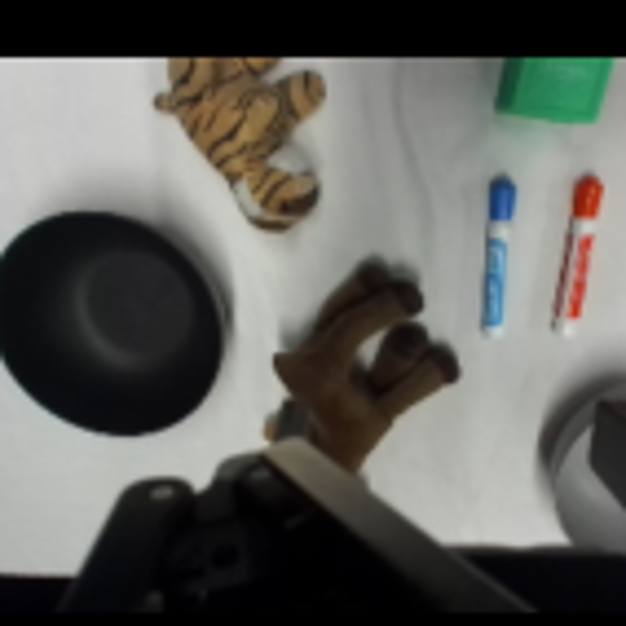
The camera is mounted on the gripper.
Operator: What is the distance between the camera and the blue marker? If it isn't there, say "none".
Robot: The depth is 0.410 m.
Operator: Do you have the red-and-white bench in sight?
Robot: No.
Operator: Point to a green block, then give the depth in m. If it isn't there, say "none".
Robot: (x=557, y=85), 0.342 m
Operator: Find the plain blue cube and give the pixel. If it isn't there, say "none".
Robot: none
